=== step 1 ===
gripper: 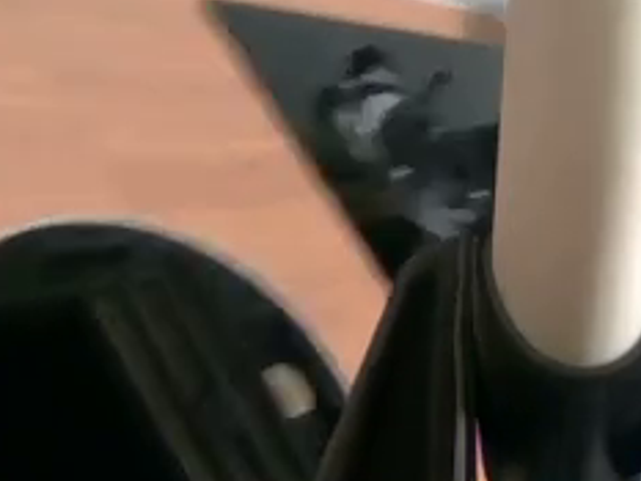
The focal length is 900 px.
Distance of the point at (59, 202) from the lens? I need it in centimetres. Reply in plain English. Along the camera's viewing axis, the point at (59, 202) is 55.4 cm out.
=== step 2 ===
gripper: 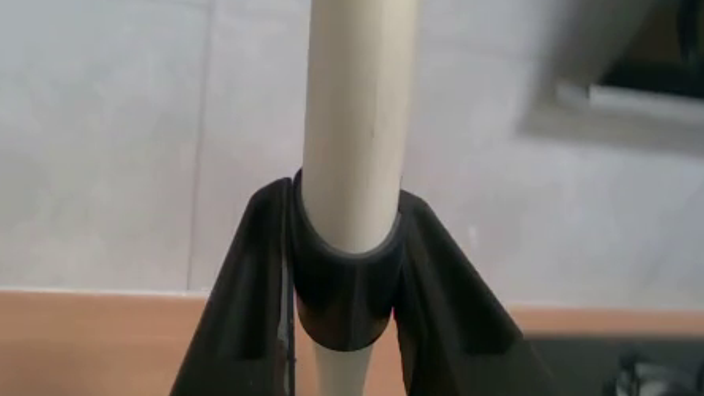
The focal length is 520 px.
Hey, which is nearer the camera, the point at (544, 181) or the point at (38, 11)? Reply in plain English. In this photo, of the point at (544, 181) and the point at (38, 11), the one closer to the camera is the point at (38, 11).
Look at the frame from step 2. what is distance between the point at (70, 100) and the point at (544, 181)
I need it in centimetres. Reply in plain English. As the crow flies, the point at (70, 100) to the point at (544, 181) is 67.8 cm.
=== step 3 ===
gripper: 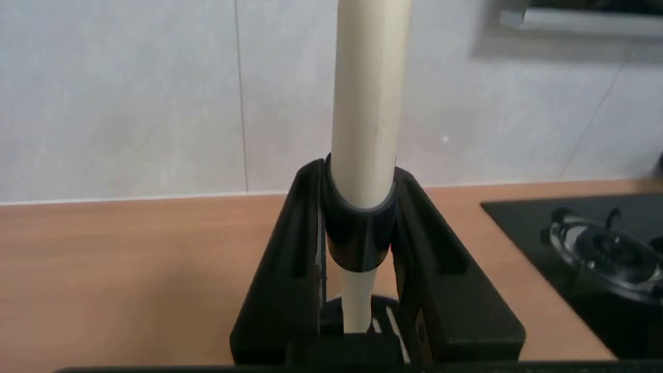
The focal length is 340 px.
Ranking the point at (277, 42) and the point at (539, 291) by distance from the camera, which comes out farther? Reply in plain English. Comparing the point at (539, 291) and the point at (277, 42), the more distant object is the point at (277, 42).
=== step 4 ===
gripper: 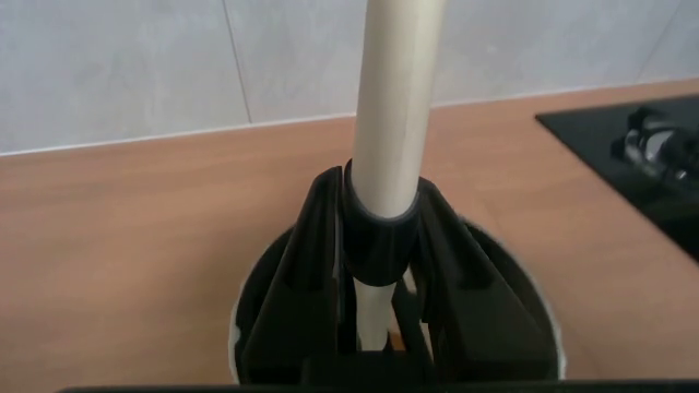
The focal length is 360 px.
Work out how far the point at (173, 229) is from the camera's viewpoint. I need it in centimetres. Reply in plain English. The point at (173, 229) sits 43.6 cm from the camera.
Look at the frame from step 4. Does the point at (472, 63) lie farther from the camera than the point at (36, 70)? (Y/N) Y
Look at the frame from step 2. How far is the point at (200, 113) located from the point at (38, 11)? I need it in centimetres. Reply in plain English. The point at (200, 113) and the point at (38, 11) sit about 20.0 cm from each other.
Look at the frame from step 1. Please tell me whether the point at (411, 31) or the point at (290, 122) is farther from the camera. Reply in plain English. Ranking the point at (411, 31) and the point at (290, 122) by depth, the farther comes out as the point at (411, 31).
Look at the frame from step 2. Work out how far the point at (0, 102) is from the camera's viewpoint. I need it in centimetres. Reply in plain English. The depth of the point at (0, 102) is 54.7 cm.
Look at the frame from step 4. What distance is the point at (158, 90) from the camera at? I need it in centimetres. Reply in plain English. The point at (158, 90) appears at a camera distance of 56.3 cm.
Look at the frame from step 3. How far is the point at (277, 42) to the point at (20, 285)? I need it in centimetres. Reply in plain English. Taking depth into account, the point at (277, 42) and the point at (20, 285) are 51.5 cm apart.
